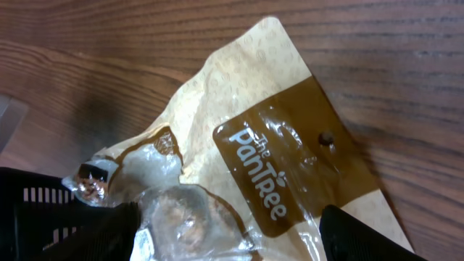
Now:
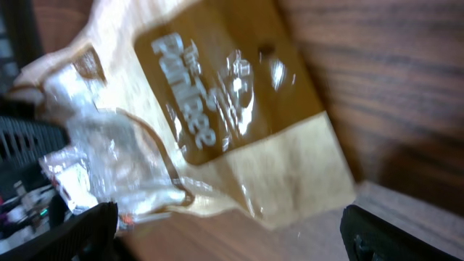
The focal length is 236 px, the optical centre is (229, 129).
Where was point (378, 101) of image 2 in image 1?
[399, 169]
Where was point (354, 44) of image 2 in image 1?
[378, 124]
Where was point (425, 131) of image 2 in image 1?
[438, 194]
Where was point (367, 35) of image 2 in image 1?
[389, 119]
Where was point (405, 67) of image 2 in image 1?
[420, 146]
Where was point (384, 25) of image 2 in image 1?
[403, 114]
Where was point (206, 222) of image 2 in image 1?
out of view
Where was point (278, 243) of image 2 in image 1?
out of view
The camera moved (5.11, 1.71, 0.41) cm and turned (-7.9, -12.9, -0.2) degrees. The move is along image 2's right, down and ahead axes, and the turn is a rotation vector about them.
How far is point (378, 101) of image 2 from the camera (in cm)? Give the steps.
Match in image 1: (399, 169)
Lens distortion: small
Without the rotation = (399, 169) rotated by (7.9, 12.9, 0.2) degrees = (493, 142)
Disparity in x = 493 - 378 = 115 px
Pixels from centre = 493 - 229 = 264 px
Depth = (focal length * move right - pixels from centre * move ahead) / disparity = (236 * 5.11 - 264 * 0.41) / 115 = (1205.96 - 108.24) / 115 = 1097.72 / 115 = 9.5 cm
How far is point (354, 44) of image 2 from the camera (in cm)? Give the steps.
Match in image 1: (378, 124)
Lens distortion: small
Without the rotation = (378, 124) rotated by (7.9, 12.9, 0.2) degrees = (470, 87)
Disparity in x = 470 - 354 = 116 px
Pixels from centre = 470 - 229 = 241 px
Depth = (focal length * move right - pixels from centre * move ahead) / disparity = (236 * 5.11 - 241 * 0.41) / 116 = (1205.96 - 98.81) / 116 = 1107.15 / 116 = 9.5 cm
